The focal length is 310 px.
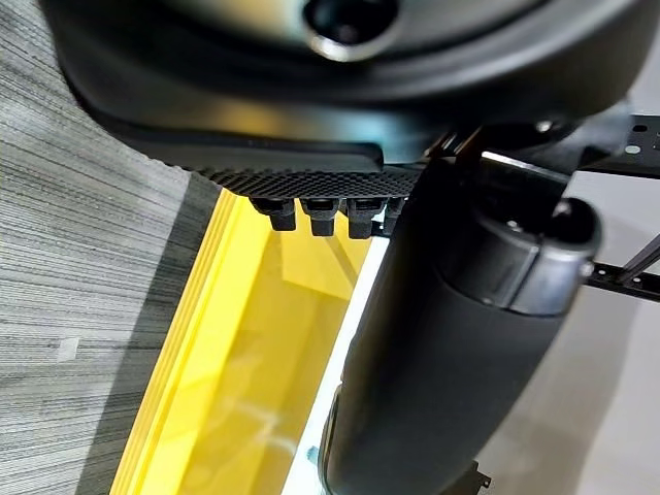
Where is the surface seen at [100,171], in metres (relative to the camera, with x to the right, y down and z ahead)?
(-0.395, -0.141, 0.498)

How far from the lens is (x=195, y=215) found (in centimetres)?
64.5

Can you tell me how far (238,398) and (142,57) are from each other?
69.3 centimetres

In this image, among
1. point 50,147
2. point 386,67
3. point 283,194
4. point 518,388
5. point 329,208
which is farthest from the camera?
point 50,147

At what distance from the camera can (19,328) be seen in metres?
0.474

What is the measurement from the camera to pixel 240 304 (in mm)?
566

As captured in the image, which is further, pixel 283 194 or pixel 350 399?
pixel 283 194

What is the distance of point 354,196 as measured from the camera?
0.334ft

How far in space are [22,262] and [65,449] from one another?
379mm

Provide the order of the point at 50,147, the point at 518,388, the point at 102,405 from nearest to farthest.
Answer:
the point at 518,388 < the point at 50,147 < the point at 102,405

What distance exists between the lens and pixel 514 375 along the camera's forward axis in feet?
0.201

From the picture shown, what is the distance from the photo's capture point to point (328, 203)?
13.9cm

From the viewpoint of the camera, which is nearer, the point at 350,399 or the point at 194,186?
the point at 350,399

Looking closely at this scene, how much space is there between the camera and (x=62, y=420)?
22.04 inches

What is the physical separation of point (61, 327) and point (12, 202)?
0.214 meters

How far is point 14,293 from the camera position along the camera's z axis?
18.04 inches

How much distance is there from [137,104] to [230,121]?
0.046 ft

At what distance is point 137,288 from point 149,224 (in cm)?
12.7

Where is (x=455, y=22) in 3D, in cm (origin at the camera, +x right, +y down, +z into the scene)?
(1.3, -2.8, 3.7)

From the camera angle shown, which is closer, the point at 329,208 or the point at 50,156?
the point at 329,208

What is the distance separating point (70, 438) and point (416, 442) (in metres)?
0.796

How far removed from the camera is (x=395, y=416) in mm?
71

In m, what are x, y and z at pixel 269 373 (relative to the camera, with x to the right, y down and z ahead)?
(-0.169, 0.252, 0.687)
